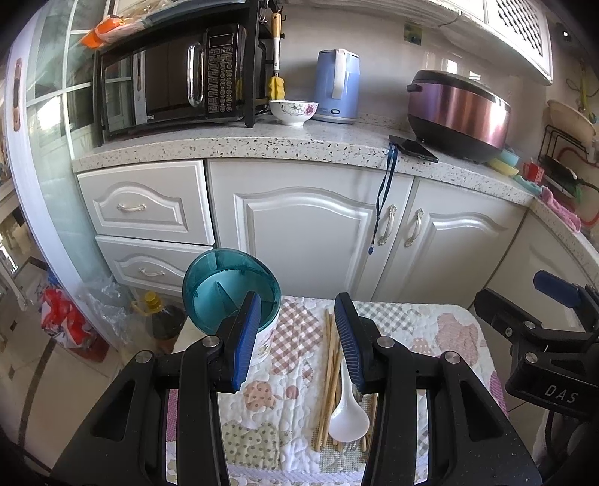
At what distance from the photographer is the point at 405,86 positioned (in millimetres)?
650

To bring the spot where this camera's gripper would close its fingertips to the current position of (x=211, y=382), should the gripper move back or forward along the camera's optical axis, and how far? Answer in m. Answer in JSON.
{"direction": "back", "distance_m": 0.070}

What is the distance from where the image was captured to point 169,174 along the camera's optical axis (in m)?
0.429

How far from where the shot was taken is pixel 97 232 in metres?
0.542

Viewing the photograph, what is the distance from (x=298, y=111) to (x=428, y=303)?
70.1 centimetres

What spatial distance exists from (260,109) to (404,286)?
650mm

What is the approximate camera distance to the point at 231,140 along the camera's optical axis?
15.28 inches

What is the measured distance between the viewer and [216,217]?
20.48 inches

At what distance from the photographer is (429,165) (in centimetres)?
38.7

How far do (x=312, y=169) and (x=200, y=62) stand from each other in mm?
368

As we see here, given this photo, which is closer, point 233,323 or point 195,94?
point 233,323

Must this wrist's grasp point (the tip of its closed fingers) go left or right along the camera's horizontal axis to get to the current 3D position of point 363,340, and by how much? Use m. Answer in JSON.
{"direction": "right", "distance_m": 0.026}

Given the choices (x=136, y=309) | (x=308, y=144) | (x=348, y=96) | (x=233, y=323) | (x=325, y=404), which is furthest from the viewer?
(x=348, y=96)

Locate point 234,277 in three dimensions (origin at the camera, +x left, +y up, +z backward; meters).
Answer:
(0.088, -0.047, -0.316)

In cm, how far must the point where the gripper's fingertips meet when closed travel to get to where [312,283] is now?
50.7

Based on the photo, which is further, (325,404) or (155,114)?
(155,114)

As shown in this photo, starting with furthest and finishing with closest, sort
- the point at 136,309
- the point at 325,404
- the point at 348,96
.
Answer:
the point at 348,96 > the point at 136,309 > the point at 325,404

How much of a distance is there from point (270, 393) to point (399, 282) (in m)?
0.486

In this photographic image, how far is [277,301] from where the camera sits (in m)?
0.275

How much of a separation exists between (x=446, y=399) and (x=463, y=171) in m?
0.500

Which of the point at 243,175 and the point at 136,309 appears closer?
the point at 243,175

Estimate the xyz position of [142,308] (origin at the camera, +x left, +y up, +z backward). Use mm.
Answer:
(445, -186, -539)

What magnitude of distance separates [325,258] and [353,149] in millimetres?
281

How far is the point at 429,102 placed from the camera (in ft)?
1.502

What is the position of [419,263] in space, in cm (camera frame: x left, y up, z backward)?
(-33.4, -5.0, -56.6)

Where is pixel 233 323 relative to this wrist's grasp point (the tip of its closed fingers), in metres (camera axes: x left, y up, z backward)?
(0.027, 0.001, 0.039)

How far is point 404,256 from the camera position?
1.827 ft
